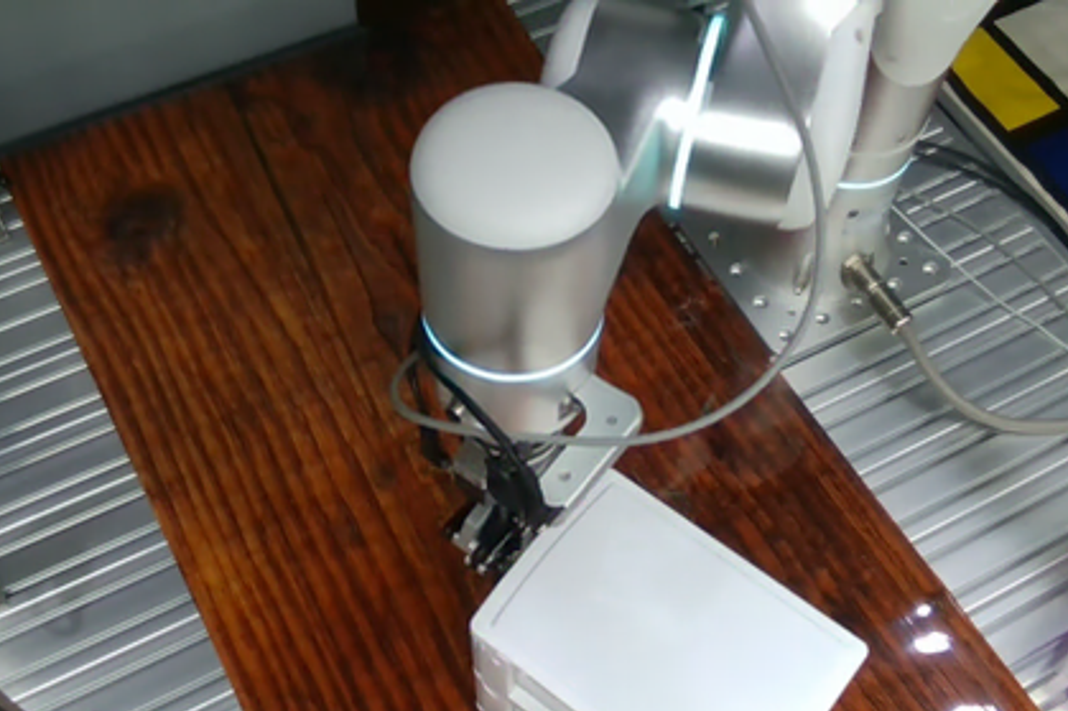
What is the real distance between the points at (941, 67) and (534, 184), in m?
0.626
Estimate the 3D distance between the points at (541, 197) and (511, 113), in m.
0.037
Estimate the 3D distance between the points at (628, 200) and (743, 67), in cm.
10.2
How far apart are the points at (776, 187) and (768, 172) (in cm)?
1.0
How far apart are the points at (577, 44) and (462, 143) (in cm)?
7.6
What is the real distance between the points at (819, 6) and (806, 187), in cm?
8.6
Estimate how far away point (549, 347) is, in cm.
59.4
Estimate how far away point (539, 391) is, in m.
0.635
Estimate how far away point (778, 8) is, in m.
0.578
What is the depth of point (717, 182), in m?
0.606
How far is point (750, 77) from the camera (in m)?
0.583
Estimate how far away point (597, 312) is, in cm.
59.8
